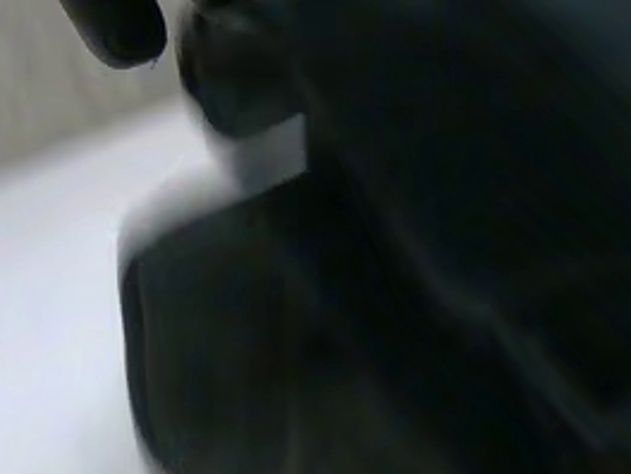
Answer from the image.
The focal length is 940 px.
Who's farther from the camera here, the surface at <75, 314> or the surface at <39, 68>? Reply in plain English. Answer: It's the surface at <39, 68>.
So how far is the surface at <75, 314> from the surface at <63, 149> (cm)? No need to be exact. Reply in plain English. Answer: Around 27 cm.
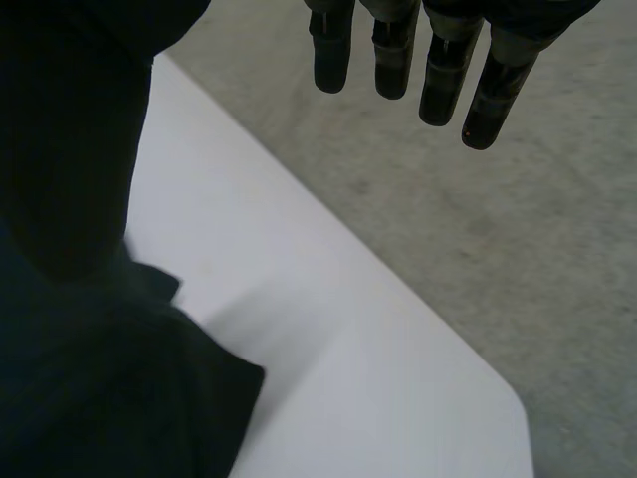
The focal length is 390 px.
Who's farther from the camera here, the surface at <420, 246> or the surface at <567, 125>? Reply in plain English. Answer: It's the surface at <420, 246>.
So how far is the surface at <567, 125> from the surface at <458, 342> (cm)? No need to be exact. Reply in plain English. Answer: Around 37 cm.
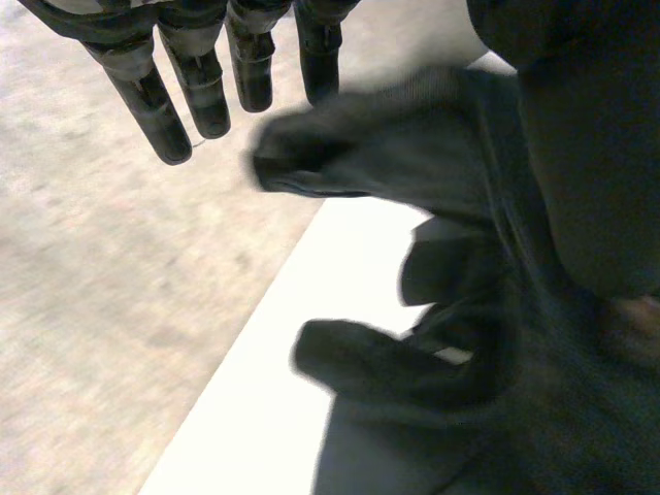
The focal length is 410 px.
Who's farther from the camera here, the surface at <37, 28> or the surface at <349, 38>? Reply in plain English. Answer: It's the surface at <349, 38>.
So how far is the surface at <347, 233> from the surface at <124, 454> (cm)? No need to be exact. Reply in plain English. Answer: Around 47 cm.
